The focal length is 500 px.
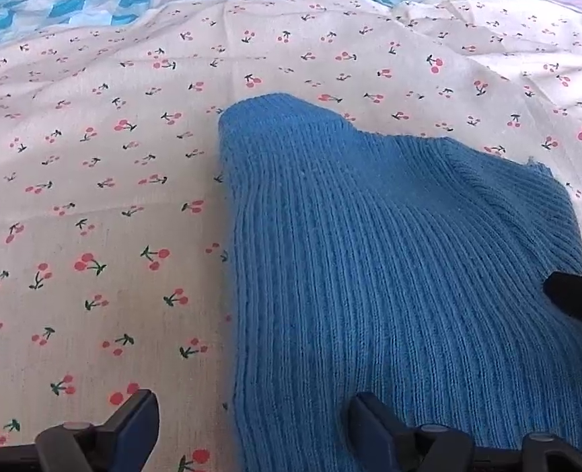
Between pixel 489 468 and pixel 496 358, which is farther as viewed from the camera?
pixel 496 358

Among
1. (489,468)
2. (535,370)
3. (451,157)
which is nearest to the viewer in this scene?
(489,468)

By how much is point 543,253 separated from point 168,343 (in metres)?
0.171

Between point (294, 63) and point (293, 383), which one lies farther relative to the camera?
point (294, 63)

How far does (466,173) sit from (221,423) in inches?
6.75

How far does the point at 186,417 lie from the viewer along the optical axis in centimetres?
18.5

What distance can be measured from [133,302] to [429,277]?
0.444ft

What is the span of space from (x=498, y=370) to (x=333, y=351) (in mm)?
59

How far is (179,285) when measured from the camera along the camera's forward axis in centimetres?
23.7

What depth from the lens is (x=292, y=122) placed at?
0.905 feet

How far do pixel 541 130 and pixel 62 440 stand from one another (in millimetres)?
366

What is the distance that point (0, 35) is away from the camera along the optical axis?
0.568 metres

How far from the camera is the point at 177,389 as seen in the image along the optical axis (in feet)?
0.638

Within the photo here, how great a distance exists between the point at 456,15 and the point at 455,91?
231 mm

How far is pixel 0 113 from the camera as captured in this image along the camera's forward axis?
0.369m

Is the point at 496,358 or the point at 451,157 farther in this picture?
the point at 451,157

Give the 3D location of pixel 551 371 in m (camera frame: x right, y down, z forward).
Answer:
(0.095, 0.046, 0.158)

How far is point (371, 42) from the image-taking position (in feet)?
1.390

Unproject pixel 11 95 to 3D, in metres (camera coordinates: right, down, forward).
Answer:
(-0.262, -0.140, 0.412)

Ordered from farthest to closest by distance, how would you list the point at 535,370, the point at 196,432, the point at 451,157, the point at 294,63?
the point at 294,63
the point at 451,157
the point at 196,432
the point at 535,370

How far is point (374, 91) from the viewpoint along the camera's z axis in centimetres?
38.6

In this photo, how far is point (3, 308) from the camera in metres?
0.228

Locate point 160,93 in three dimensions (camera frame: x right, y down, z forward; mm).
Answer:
(-102, -116, 382)
